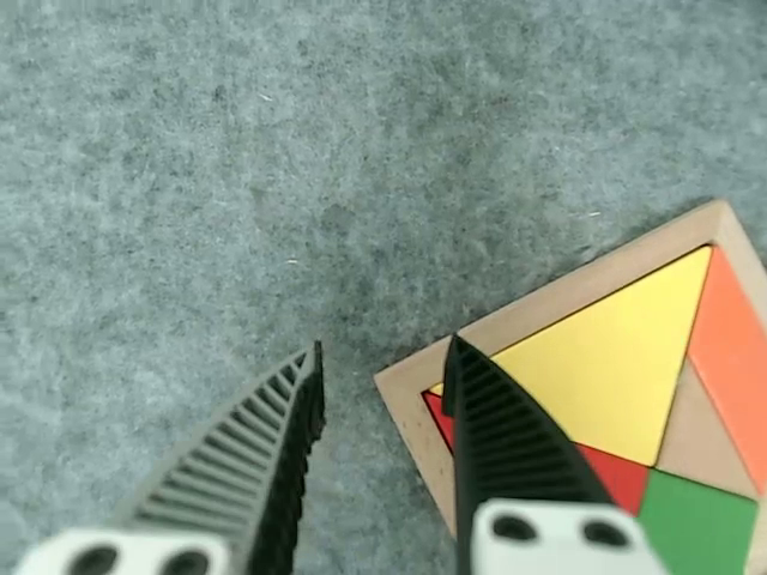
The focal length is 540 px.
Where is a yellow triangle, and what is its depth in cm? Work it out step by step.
Position in the image: (603, 368)
Opposite edges: (601, 301), (665, 424)
Size in pixels = √((665 - 601)² + (424 - 301)²) = 139 px
Actual size ≈ 3.7 cm
Distance = focal length × actual size / size in pixels = 540 × 3.7 / 139 = 14.4 cm
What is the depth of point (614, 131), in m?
0.157
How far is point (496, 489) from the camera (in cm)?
8.3
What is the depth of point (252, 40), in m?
0.151
